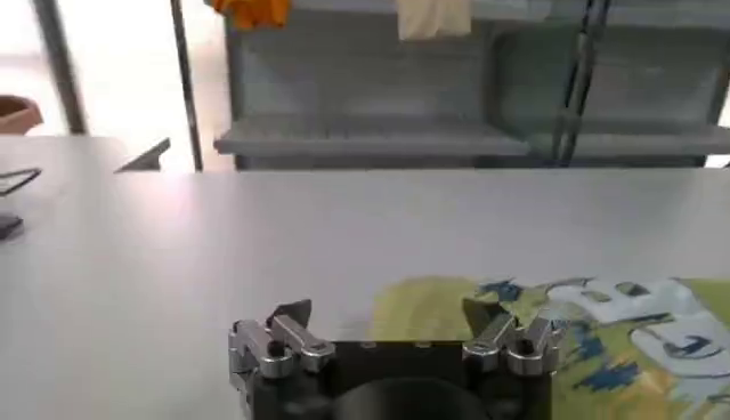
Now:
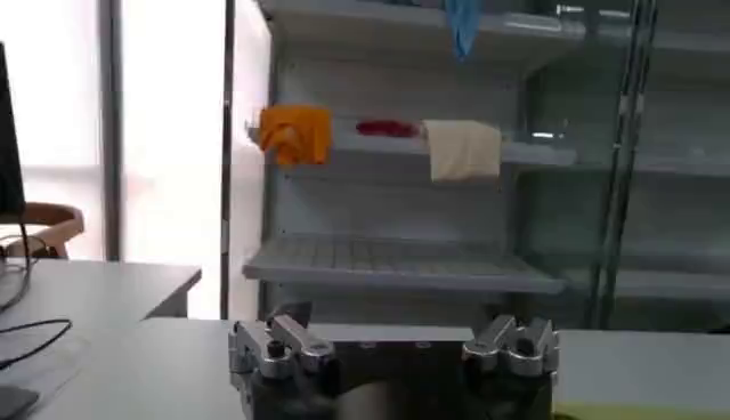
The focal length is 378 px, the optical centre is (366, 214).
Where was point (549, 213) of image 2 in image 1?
[521, 77]
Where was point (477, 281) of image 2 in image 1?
[447, 146]
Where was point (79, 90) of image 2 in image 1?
out of view
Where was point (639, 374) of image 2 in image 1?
[574, 195]
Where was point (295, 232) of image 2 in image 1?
[267, 111]
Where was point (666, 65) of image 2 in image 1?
out of view
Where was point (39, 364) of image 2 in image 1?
[18, 204]
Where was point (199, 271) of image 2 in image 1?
[167, 139]
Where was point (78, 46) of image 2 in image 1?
out of view
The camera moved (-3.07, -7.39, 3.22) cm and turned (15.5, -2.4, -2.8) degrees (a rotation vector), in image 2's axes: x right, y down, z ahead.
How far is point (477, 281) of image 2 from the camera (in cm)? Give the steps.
Same point in image 1: (447, 146)
Lens distortion: small
Without the rotation = (447, 146) rotated by (-15.5, 2.4, 2.8) degrees = (464, 253)
Parallax in y = 253 − 281 = -28 px
Pixels from centre = 253 − 214 = 39 px
Depth = (focal length × move down − pixels from centre × move ahead) / parallax = (378 × (-7.39) − 39 × 3.22) / (-28) = (-2793.42 − 125.58) / (-28) = -2919 / (-28) = 104.2 cm
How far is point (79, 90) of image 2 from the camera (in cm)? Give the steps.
Same point in image 1: out of view, so can't triangulate
Estimated depth ≈ 153.5 cm
